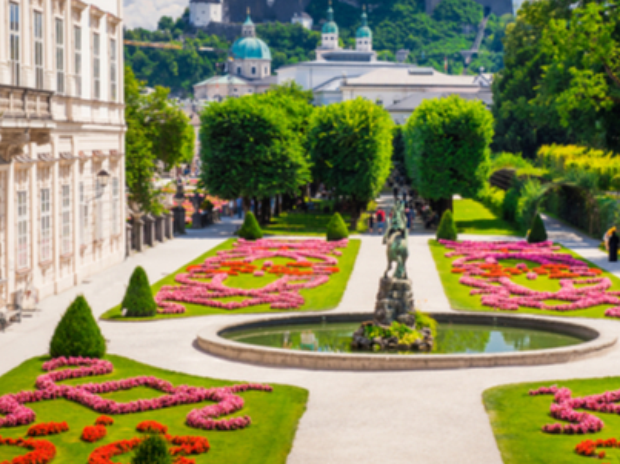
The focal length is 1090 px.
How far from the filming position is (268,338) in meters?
24.2

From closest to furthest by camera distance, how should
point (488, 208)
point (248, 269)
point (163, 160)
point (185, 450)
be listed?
point (185, 450) < point (248, 269) < point (163, 160) < point (488, 208)

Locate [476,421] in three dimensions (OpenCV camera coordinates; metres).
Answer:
(2.45, 2.80, 16.08)

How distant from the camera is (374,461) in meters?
14.0

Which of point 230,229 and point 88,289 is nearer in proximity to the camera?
point 88,289

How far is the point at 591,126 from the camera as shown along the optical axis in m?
58.5

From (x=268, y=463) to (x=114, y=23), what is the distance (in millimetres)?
27057

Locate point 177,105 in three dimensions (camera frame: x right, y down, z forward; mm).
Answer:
(-6067, -5840, 50579)

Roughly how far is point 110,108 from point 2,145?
42.9 ft

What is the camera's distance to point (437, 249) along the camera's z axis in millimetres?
42689

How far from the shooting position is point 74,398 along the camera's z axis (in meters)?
17.6

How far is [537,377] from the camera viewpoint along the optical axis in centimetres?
1918

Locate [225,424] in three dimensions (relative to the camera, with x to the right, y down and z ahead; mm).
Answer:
(-1200, 2753, 15759)

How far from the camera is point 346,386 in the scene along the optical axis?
18.6 meters

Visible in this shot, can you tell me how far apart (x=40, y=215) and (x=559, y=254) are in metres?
18.8

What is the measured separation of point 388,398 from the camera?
57.7 ft

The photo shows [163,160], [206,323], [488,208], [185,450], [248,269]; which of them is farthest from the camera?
[488,208]

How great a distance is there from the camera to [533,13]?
53.1 m

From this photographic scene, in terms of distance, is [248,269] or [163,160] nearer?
[248,269]

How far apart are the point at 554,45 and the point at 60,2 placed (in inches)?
1087

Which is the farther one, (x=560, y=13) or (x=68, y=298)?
(x=560, y=13)

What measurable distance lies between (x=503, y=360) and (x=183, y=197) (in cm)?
5109

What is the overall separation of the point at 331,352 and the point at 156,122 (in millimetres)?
31231
